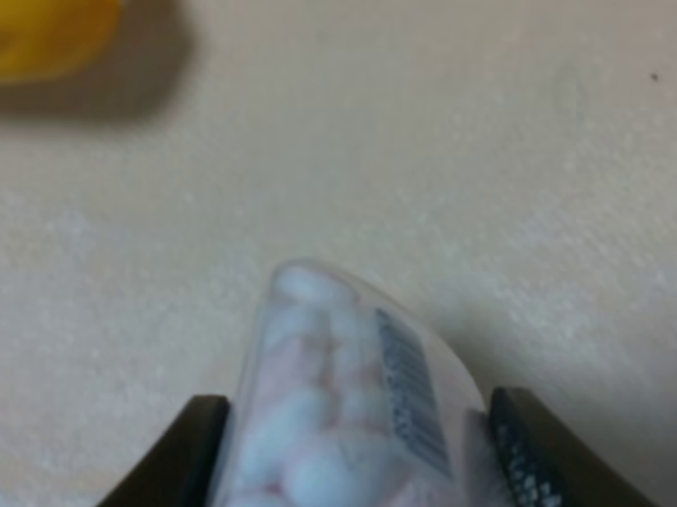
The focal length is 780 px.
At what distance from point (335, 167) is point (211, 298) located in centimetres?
4.8

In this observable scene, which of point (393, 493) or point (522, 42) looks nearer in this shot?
point (393, 493)

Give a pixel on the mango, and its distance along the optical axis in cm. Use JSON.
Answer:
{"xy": [15, 7], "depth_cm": 14.2}

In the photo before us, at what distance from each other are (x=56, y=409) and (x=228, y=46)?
0.110 meters

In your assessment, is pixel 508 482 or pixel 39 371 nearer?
pixel 508 482

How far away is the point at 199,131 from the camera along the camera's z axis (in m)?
0.193

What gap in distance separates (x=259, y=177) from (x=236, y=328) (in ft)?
0.135

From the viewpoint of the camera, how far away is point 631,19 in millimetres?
176

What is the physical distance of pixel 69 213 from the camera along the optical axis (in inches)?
7.95

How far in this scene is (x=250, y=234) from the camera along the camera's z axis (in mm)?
198

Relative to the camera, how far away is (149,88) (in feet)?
0.627

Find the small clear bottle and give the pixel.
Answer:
[342, 443]

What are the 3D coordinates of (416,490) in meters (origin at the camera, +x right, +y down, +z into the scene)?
(0.009, 0.027, 0.088)

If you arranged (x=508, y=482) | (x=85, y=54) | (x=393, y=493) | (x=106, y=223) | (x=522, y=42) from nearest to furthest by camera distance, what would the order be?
1. (x=393, y=493)
2. (x=508, y=482)
3. (x=85, y=54)
4. (x=522, y=42)
5. (x=106, y=223)

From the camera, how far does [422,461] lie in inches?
3.60

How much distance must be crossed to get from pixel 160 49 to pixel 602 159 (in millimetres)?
108

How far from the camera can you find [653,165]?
184 millimetres

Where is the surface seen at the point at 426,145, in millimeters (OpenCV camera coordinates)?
(21, -26, 187)

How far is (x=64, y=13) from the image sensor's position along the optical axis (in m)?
0.148
